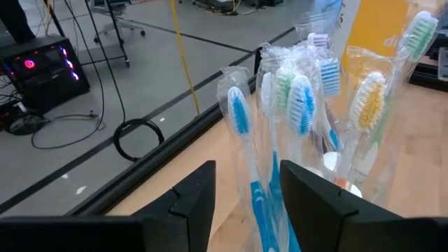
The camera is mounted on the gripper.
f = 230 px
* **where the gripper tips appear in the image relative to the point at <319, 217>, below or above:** above
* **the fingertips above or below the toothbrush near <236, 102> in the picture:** below
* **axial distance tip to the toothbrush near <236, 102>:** 3 centimeters
